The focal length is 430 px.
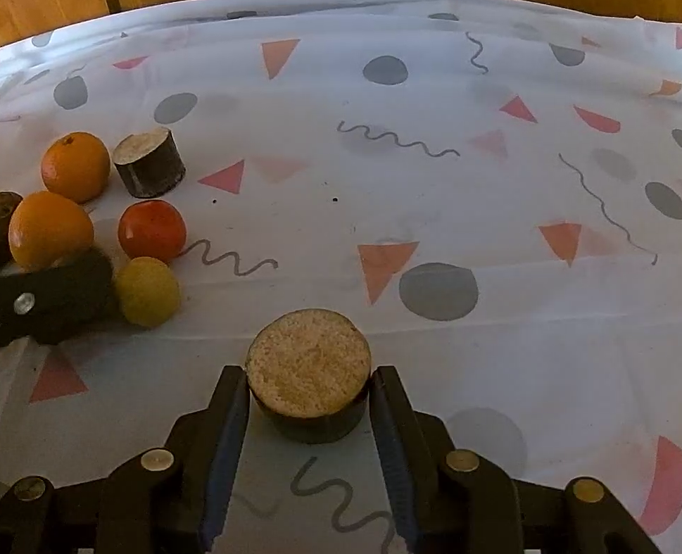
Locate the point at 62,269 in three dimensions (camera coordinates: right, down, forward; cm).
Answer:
(-9.0, -0.2, 11.9)

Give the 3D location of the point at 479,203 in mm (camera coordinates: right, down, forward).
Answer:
(65, -33, 193)

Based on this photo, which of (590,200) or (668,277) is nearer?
(668,277)

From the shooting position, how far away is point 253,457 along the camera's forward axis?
0.401 ft

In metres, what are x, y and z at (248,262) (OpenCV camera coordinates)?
(-0.038, -0.006, 0.173)

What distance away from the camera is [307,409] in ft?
0.362

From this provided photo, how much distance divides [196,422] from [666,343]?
176 mm

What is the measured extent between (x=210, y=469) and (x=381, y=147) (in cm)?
18.4

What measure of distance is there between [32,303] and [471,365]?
14.0 cm

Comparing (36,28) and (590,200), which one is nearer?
(590,200)

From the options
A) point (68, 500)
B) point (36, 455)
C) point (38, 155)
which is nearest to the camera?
point (68, 500)

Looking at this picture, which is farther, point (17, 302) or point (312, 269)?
point (312, 269)

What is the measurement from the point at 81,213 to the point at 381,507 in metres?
0.160

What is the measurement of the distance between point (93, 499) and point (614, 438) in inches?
5.99

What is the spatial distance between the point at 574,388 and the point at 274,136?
0.627 ft

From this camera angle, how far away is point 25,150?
0.231m

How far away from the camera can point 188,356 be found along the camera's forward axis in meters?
0.145

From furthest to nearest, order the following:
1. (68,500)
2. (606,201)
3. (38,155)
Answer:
1. (38,155)
2. (606,201)
3. (68,500)

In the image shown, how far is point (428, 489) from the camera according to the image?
0.074m

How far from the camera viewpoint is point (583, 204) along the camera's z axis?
19.3cm

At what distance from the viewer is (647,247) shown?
174mm

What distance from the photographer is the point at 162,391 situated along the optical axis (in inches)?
5.34

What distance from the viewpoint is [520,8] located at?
33.7 centimetres
